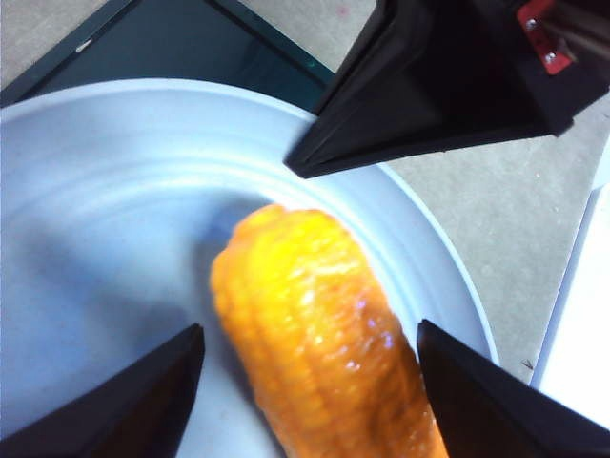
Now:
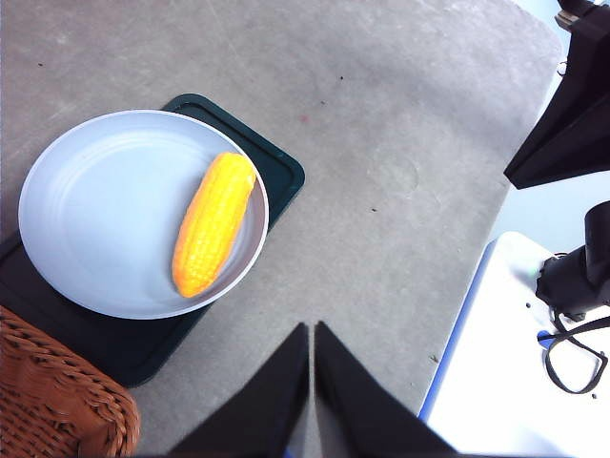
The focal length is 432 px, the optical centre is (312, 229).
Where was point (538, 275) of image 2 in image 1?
out of view
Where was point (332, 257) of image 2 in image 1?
hidden
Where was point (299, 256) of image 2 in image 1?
hidden
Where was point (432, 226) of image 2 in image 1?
[520, 175]
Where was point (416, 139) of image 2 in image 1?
hidden
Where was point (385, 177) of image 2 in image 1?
hidden
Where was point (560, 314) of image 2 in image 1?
out of view
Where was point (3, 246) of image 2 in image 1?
out of view
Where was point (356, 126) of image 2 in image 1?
hidden
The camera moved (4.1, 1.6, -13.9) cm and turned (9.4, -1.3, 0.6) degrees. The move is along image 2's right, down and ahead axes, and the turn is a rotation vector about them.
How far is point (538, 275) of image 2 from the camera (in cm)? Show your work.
Same point in image 1: out of view, so can't triangulate
Depth by eye: about 49.0 cm
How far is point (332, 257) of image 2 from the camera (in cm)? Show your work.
Same point in image 1: hidden, so can't triangulate
Depth by eye: about 43.9 cm
